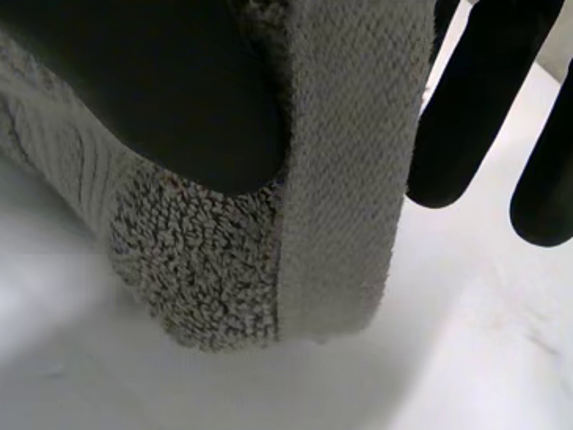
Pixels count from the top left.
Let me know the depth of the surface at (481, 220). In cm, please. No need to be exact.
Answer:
31
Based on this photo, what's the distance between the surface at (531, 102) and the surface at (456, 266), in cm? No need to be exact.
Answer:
28
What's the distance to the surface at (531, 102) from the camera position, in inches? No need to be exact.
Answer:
20
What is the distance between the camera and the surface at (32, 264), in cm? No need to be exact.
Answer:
17
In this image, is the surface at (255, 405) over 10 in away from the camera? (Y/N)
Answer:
N.
